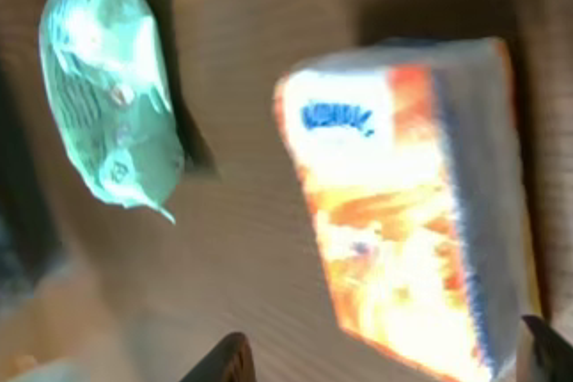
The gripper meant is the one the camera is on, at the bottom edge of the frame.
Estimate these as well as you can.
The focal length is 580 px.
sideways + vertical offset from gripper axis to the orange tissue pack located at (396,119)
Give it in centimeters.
0.5 cm right / 3.2 cm up
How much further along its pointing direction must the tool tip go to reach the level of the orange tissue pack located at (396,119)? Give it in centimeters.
3.3 cm
